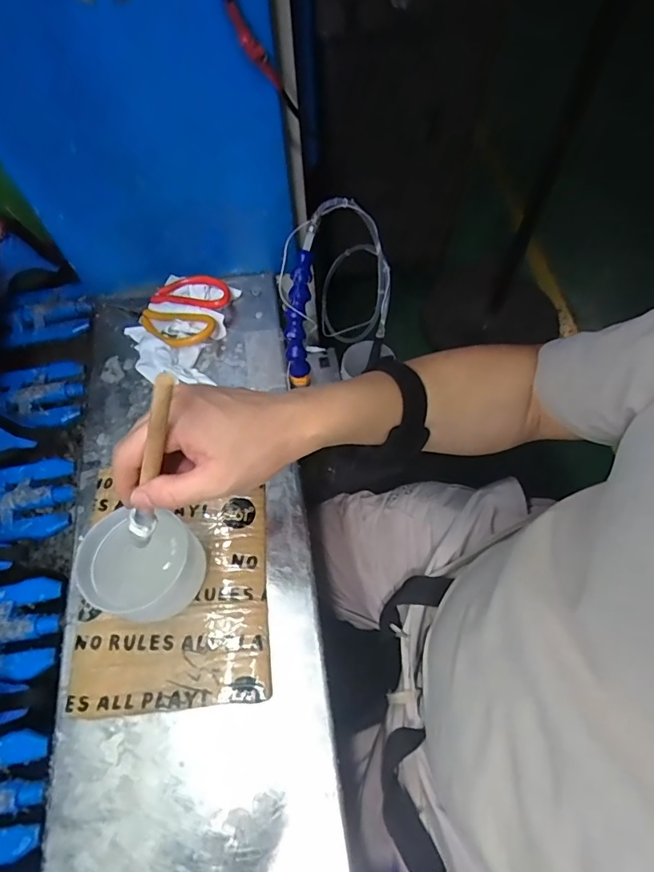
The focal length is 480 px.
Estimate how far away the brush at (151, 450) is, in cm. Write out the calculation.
Edges: (162, 373), (138, 546)
True span across the view ≈ 11.5 cm
Span in the image = √((162 − 138)² + (546 − 373)²) = 175 px
Depth = focal length × true span ÷ span in the image = 480 × 11.5 ÷ 175 = 31.5 cm
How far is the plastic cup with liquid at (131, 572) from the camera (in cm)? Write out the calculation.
Edges: (73, 566), (206, 566)
True span across the view ≈ 12.0 cm
Span in the image = 206 − 73 = 133 px
Depth = focal length × true span ÷ span in the image = 480 × 12.0 ÷ 133 = 43.3 cm
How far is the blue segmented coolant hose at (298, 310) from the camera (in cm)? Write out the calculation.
Edges: (300, 251), (298, 386)
True span across the view ≈ 15.1 cm
Span in the image = √((300 − 298)² + (386 − 251)²) = 135 px
Depth = focal length × true span ÷ span in the image = 480 × 15.1 ÷ 135 = 53.7 cm
